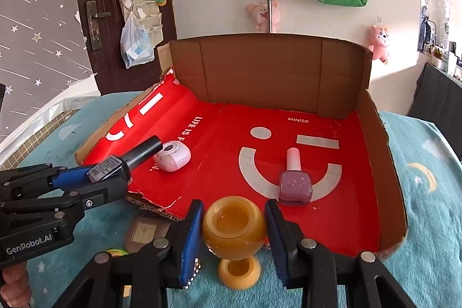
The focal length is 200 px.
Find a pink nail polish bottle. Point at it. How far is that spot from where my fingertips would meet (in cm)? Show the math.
Where the fingertips would meet: at (235, 209), depth: about 12.9 cm
Pink nail polish bottle: at (295, 183), depth: about 20.4 cm
Ahead = object depth - fingertip depth = 20.4 - 12.9 = 7.5 cm
Right of the fingertips: about 6.3 cm
Down from the fingertips: about -0.6 cm
Distance = sqrt(ahead^2 + right^2 + down^2) = sqrt(7.5^2 + 6.3^2 + (-0.6)^2) = 9.8 cm
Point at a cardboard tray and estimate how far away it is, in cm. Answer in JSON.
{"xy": [311, 75], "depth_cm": 29.6}
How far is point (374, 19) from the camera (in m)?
0.842
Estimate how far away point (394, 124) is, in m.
0.316
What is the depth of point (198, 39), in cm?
32.4
